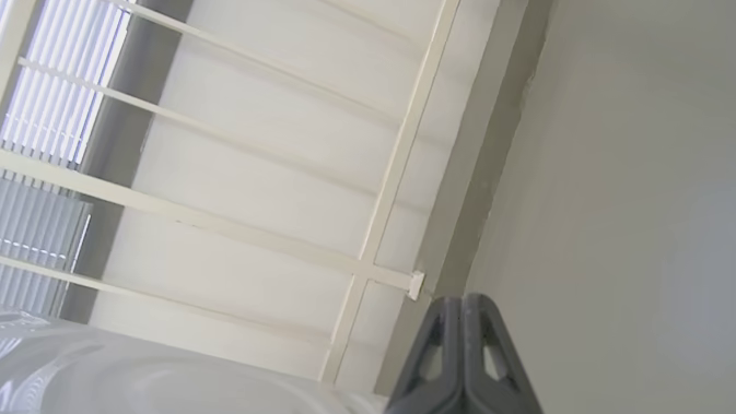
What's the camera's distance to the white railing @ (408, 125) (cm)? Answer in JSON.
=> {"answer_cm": 127.8}
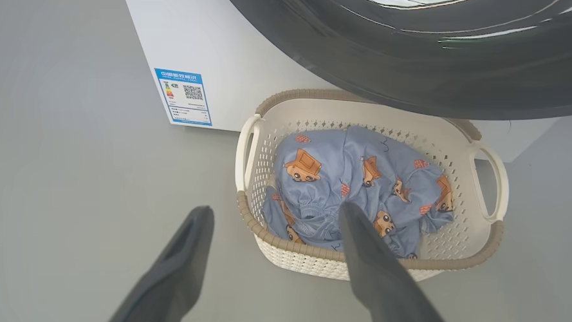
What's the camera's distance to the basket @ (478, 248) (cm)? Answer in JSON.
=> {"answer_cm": 32.6}
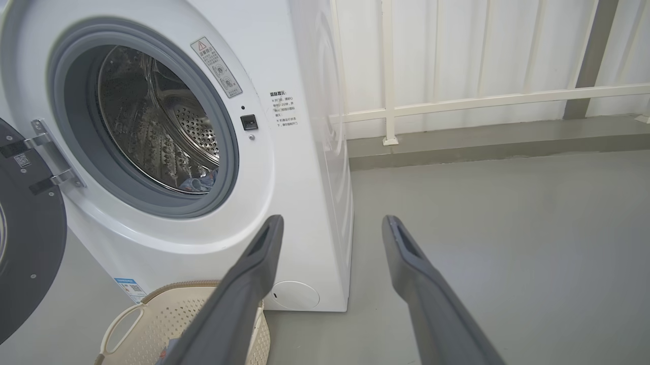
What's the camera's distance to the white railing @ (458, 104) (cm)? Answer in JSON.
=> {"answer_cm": 109.4}
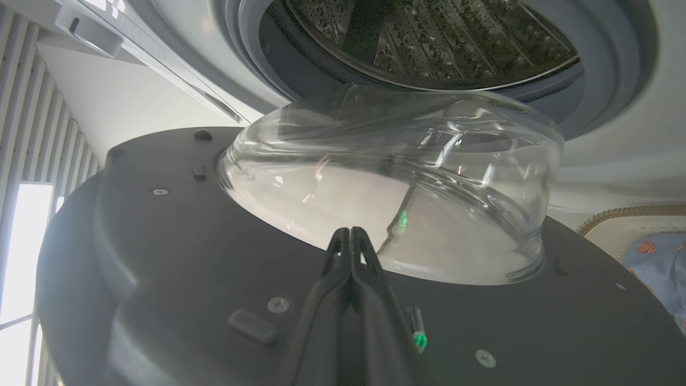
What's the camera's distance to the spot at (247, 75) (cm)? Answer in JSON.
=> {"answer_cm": 29.1}
